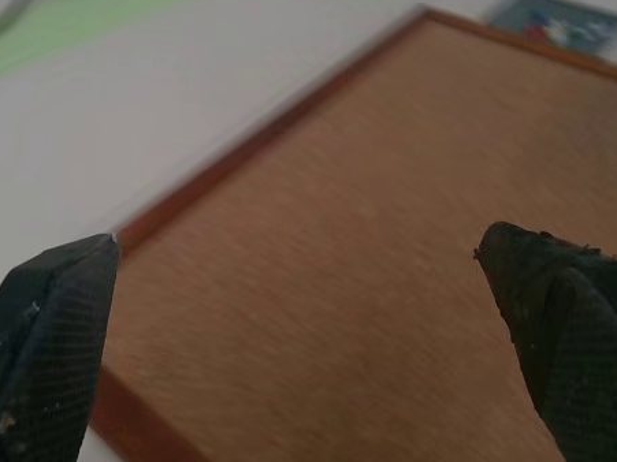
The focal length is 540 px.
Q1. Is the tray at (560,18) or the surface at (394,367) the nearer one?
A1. the surface at (394,367)

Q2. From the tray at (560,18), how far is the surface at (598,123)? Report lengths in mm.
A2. 175mm

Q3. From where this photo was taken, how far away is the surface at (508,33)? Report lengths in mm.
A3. 454mm

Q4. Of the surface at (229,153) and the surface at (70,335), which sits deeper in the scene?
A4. the surface at (229,153)

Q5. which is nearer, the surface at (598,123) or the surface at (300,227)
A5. the surface at (300,227)

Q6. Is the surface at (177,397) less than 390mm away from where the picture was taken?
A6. yes

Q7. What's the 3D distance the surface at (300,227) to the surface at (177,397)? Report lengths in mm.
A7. 107mm

